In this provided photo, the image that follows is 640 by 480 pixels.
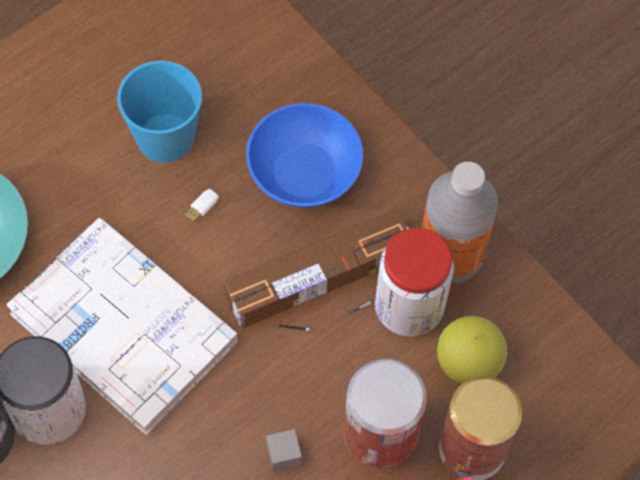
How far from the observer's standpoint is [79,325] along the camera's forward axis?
153.6cm

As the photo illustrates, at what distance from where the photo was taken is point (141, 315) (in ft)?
5.058

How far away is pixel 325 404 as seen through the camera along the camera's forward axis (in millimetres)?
1531

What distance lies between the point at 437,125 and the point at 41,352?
1.252 meters

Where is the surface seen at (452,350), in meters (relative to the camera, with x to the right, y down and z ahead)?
(0.130, 0.108, 1.499)

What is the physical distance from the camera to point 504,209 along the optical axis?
8.180 feet

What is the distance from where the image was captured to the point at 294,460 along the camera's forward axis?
148.3 centimetres

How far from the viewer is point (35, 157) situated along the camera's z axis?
1645 mm

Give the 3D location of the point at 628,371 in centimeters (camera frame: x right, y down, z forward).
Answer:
(31.3, 13.3, 155.3)

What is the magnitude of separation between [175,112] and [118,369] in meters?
0.306

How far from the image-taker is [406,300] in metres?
1.479

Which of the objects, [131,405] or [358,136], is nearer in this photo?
[131,405]

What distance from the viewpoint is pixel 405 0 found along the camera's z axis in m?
2.665

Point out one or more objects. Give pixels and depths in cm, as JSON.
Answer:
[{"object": "jar", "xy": [414, 281], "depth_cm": 145.9}, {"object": "book", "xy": [124, 324], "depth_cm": 153.7}]

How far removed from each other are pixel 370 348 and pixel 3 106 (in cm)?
48.5

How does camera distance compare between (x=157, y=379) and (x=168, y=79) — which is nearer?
(x=157, y=379)

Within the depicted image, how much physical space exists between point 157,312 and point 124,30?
1.172ft

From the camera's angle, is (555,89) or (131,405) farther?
(555,89)
